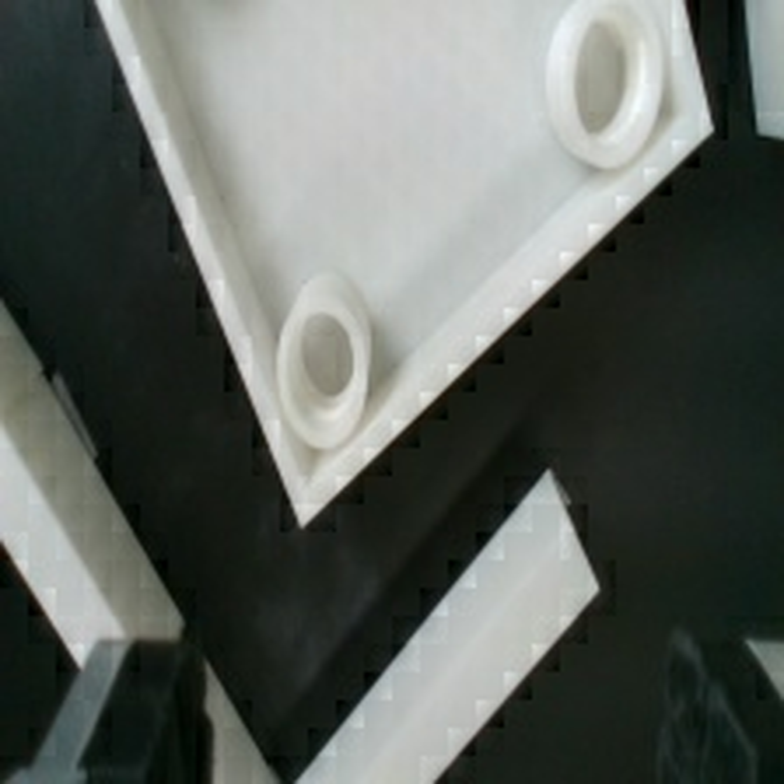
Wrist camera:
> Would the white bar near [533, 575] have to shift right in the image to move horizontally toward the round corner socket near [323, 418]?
no
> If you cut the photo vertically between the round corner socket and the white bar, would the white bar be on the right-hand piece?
yes
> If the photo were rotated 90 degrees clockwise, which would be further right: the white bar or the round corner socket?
the round corner socket
